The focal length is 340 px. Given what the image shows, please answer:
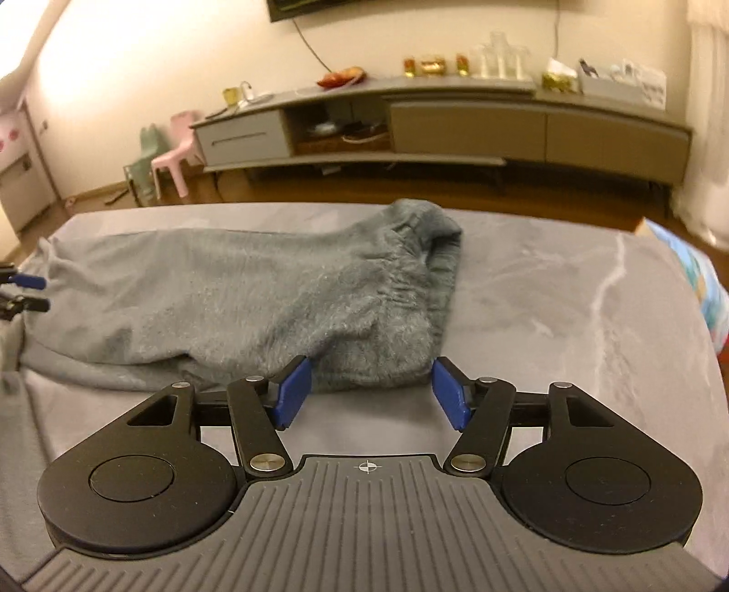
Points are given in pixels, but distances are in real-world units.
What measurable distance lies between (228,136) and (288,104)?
0.399 m

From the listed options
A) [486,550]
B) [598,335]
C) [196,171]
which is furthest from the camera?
[196,171]

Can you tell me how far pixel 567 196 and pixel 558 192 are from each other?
4.3 cm

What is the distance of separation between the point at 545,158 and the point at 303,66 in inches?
47.62

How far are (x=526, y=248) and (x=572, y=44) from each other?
1.390 meters

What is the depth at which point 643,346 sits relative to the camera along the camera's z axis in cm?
13.7

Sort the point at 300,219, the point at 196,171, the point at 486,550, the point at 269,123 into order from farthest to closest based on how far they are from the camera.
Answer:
the point at 196,171, the point at 269,123, the point at 300,219, the point at 486,550

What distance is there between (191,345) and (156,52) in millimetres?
2492

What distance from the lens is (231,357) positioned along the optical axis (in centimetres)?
14.7

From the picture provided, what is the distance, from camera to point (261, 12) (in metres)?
1.210

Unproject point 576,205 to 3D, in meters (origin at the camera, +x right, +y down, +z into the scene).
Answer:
(0.740, -0.329, 1.058)

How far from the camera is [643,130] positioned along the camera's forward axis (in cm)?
76.5

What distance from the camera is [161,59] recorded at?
151.1 cm

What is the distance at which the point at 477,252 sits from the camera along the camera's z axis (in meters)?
0.215

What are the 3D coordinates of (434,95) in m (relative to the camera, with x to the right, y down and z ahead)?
(0.213, -0.697, 1.033)

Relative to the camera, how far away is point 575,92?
3.108 feet

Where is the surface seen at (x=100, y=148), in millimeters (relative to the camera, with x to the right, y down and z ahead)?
(-2633, -1418, 2267)

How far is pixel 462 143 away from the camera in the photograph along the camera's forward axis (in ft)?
3.584

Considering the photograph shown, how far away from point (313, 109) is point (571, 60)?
3.890 feet

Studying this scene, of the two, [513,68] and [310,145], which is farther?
[310,145]

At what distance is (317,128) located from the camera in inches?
54.80

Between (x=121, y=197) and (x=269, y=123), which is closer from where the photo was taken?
(x=269, y=123)

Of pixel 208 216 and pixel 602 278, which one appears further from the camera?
pixel 208 216
